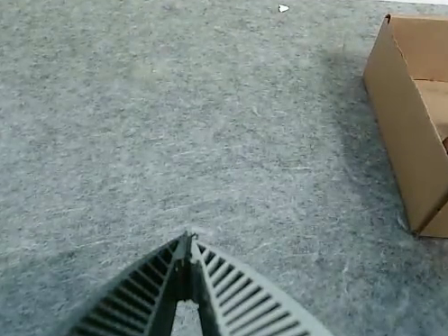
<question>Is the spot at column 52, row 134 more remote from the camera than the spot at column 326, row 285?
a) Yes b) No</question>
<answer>a) Yes</answer>
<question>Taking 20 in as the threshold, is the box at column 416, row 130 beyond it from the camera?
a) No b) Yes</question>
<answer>a) No</answer>
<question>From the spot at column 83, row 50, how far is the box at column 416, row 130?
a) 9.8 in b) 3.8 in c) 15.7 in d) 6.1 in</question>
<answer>a) 9.8 in</answer>
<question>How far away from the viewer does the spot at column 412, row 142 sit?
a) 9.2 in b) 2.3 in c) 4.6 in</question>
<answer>a) 9.2 in</answer>
